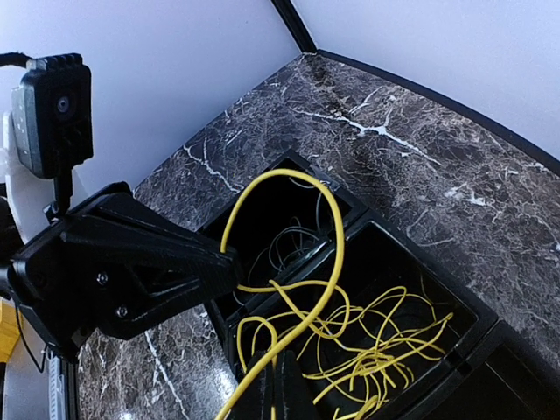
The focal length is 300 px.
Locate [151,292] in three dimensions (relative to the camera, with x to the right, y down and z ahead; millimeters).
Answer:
(-61, 41, 140)

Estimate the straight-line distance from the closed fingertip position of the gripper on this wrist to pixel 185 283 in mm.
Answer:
59

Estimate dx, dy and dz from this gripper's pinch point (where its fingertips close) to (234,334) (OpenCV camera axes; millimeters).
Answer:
(-30, 47, 131)

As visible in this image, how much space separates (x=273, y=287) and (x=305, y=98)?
1.235 ft

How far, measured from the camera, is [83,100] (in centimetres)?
11.3

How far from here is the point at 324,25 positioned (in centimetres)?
52.3

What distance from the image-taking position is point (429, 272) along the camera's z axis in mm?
165

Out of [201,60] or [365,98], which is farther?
[201,60]

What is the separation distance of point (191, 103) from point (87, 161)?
28.4cm

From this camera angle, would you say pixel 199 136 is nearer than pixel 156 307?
No

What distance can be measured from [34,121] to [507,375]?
1.009 feet

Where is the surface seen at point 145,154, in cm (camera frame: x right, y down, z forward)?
(-30.0, -13.4, 66.3)

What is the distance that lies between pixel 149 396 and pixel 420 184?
405mm

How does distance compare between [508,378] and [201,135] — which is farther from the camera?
[201,135]

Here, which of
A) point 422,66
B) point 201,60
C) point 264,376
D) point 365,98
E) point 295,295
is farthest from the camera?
point 201,60

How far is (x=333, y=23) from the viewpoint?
48.4cm

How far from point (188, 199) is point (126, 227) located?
38.0 cm

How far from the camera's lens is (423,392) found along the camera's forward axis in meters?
0.127

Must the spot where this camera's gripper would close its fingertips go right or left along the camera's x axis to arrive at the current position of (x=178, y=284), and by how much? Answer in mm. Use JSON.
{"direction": "left", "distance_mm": 45}

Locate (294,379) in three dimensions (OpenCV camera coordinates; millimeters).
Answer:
(6, 46, 73)

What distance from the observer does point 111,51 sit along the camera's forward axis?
0.499 meters

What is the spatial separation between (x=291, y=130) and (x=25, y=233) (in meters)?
0.399

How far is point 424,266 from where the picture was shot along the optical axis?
16.9 centimetres

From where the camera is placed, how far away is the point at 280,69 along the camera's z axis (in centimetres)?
61.8

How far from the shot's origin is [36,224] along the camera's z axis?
0.391ft

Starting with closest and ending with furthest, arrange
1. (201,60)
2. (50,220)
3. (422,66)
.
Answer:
(50,220), (422,66), (201,60)

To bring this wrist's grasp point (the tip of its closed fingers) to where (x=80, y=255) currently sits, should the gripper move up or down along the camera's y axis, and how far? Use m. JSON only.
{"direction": "up", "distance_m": 0.032}
